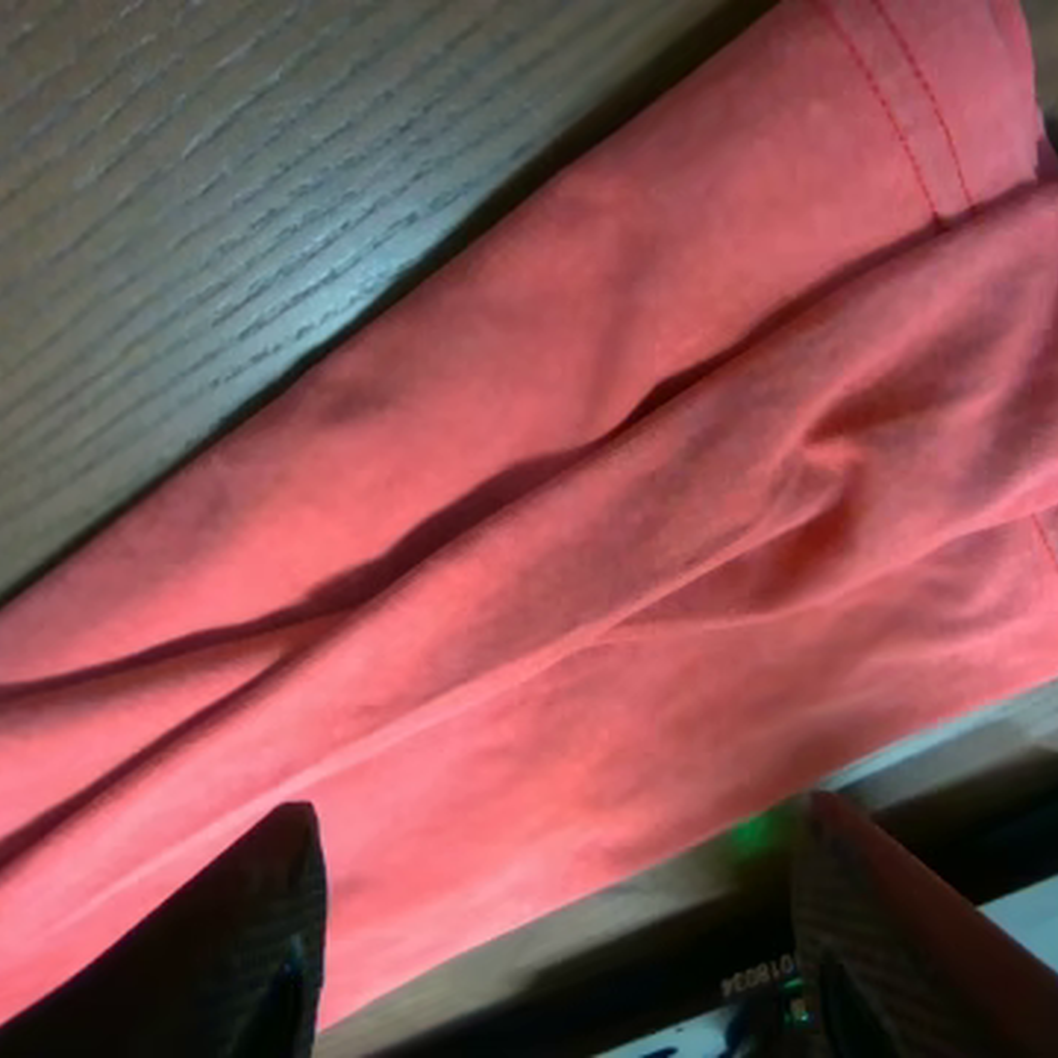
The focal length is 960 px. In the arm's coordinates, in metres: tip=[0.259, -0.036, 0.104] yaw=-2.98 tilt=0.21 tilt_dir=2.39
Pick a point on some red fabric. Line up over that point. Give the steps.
Red fabric: pixel (683, 509)
Where the gripper would land: (484, 398)
Error right in the image ~ 0.038 m
Error up in the image ~ -0.020 m
Image right, in the arm's axes = (cos(yaw), sin(yaw)) = (cos(-2.98), sin(-2.98)) = (-0.987, -0.161)
Image up, in the arm's axes = (-sin(yaw), cos(yaw)) = (0.161, -0.987)
Move = error right * image right + error up * image up = 0.038 * (-0.987, -0.161) + (-0.020) * (0.161, -0.987) = (-0.041, 0.014) m
New position = tip + move = (0.259, -0.036) + (-0.041, 0.014) = (0.218, -0.022) m
Length of the move = sqrt((-0.041)**2 + 0.014**2) = 0.043 m
Lined up before the move (within 0.02 m)? 0.043 >= 0.02, so no
